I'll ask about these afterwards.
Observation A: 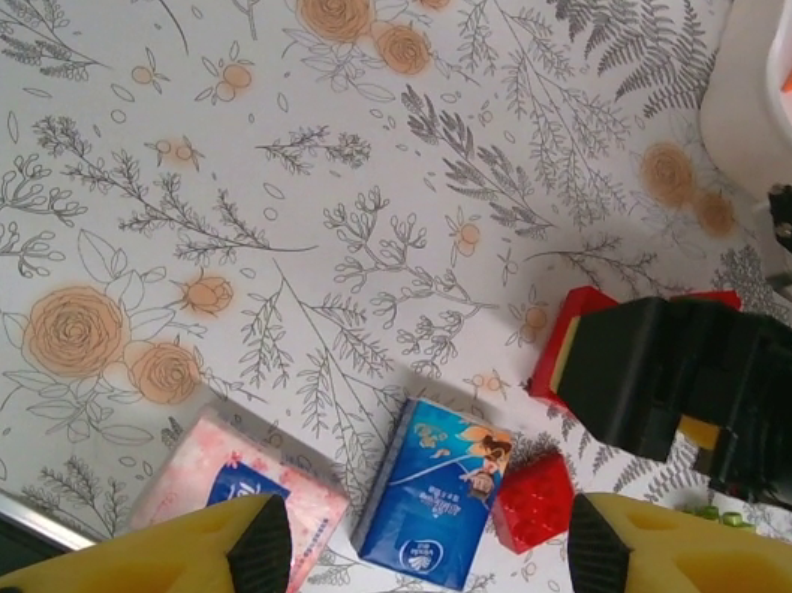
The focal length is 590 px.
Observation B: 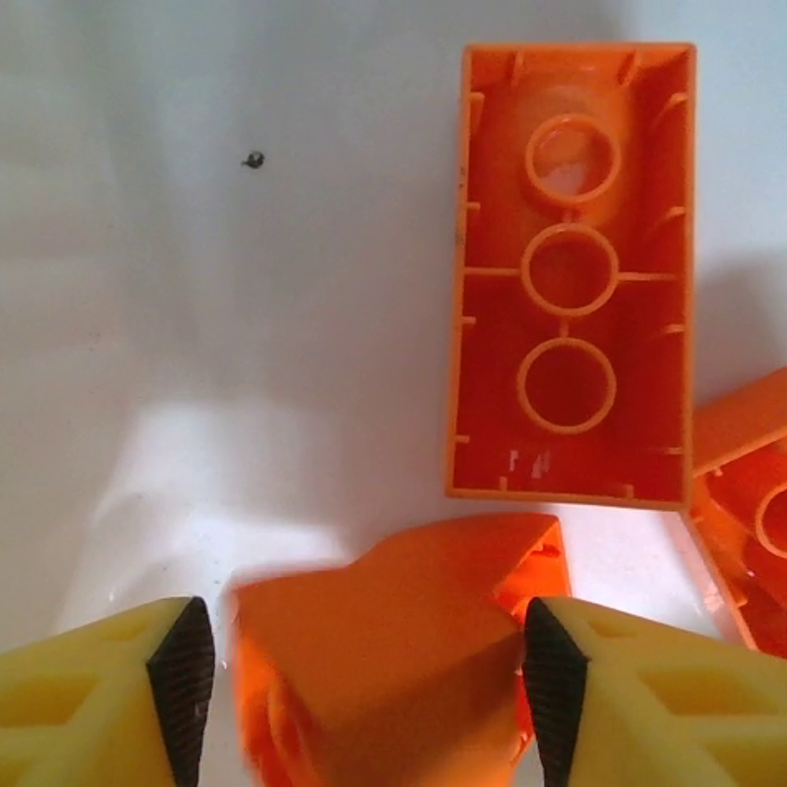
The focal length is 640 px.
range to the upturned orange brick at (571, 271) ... 9.0 cm
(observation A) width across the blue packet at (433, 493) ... 5.5 cm
